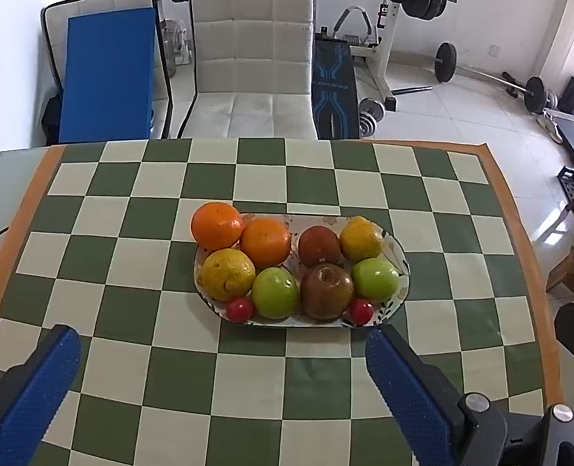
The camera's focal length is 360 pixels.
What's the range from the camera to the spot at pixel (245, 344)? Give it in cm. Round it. approximately 40 cm
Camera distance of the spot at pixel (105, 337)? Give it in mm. approximately 378 mm
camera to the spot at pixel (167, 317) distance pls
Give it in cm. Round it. approximately 40 cm
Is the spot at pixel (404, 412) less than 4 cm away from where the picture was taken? no
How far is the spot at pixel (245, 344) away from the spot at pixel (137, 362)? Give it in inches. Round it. approximately 5 in
